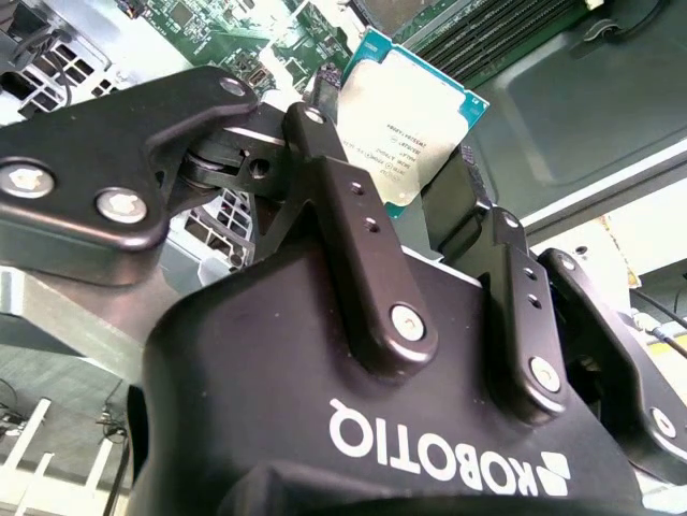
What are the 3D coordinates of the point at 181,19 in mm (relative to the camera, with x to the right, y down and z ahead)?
(-106, -155, 277)

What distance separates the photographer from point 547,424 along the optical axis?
6.9 cm

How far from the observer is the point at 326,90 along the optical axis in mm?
120

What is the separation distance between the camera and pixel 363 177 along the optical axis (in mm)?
84

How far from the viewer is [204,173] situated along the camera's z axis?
96mm

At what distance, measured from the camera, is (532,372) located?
6.7cm

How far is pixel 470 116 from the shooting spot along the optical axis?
0.134m

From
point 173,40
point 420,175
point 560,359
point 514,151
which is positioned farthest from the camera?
point 173,40

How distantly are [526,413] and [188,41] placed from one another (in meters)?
0.310

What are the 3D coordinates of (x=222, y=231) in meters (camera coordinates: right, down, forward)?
(-0.096, -0.020, 0.342)

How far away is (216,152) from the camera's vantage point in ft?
0.313

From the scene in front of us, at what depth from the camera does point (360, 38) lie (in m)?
0.275

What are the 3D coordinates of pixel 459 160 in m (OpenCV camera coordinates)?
(0.036, -0.030, 0.133)

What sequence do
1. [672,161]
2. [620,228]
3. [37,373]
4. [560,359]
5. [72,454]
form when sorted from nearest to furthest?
[560,359] → [672,161] → [620,228] → [37,373] → [72,454]

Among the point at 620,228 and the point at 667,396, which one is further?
the point at 620,228

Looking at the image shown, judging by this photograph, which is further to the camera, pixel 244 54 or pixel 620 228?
pixel 620 228

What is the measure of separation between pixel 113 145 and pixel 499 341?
0.234 ft

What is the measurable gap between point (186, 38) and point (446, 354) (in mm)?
297

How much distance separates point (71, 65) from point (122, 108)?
0.942ft

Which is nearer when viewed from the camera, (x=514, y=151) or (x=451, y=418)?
(x=451, y=418)

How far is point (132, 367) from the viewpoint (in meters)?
0.063

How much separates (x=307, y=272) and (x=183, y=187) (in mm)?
45
